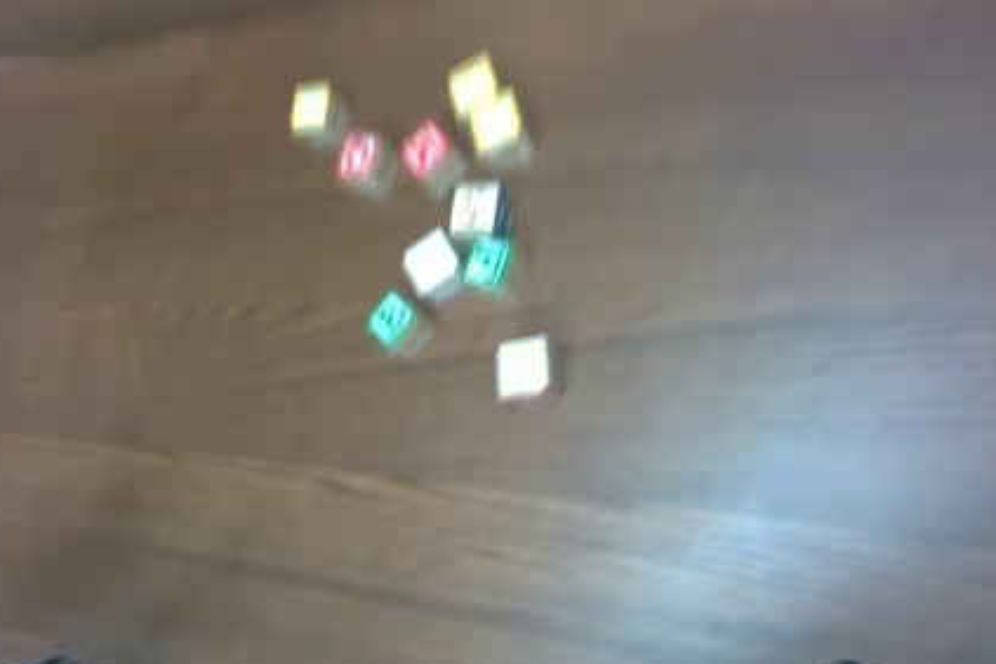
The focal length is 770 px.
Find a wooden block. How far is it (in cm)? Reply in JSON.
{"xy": [368, 168], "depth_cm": 52.8}
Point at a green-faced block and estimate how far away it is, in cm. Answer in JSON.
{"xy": [488, 262], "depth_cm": 47.6}
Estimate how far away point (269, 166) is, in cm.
60.8
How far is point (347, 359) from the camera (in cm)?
54.6
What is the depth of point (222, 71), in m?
0.649
